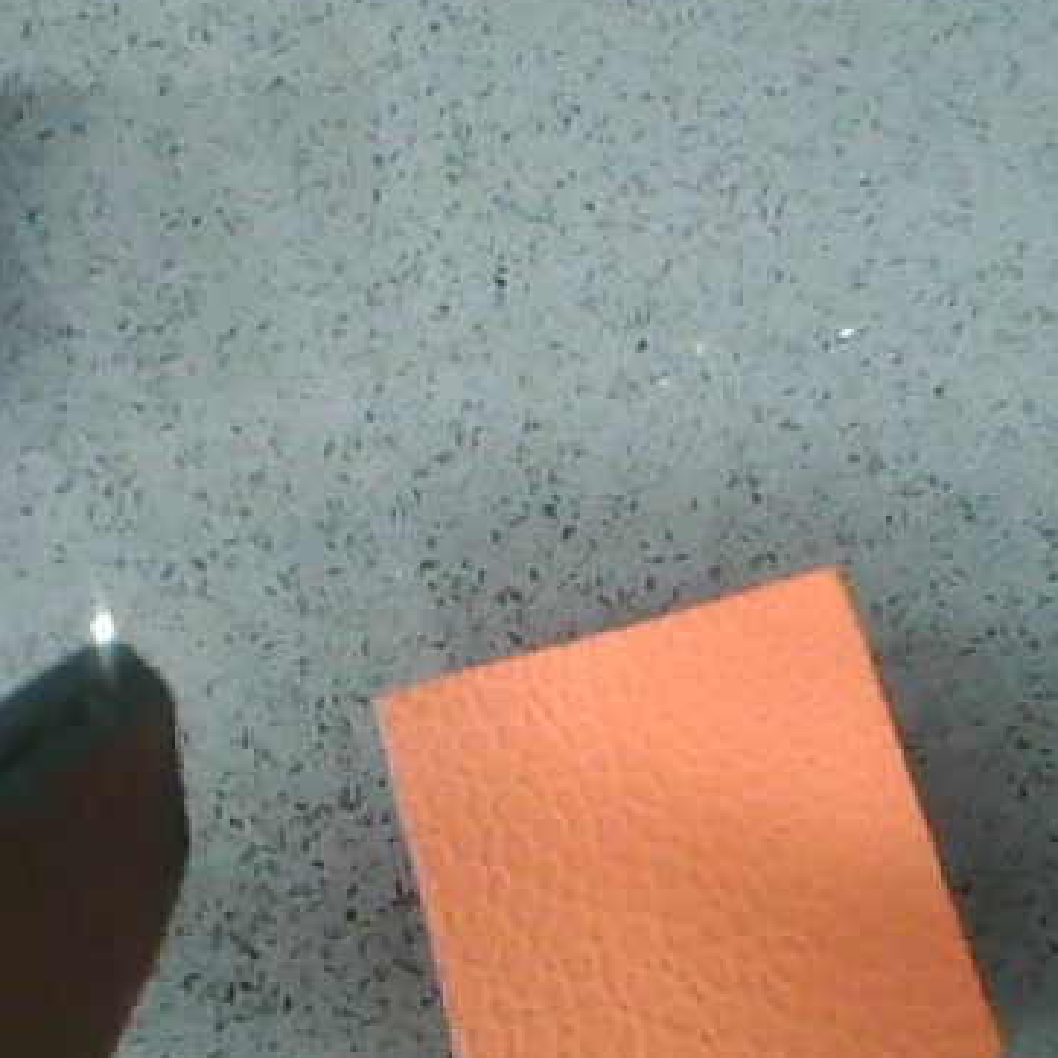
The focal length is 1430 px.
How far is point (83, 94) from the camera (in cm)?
27.5
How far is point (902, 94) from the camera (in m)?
0.285
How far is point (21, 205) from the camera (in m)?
0.264
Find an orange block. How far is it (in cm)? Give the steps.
Position in the image: (703, 963)
Opposite edges: (438, 962), (926, 824)
Size in pixels = sqrt((926 - 438)^2 + (962 - 824)^2) = 507 px
True size: about 5.6 cm
Depth = focal length * true size / size in pixels = 1430 * 5.6 / 507 = 15.8 cm
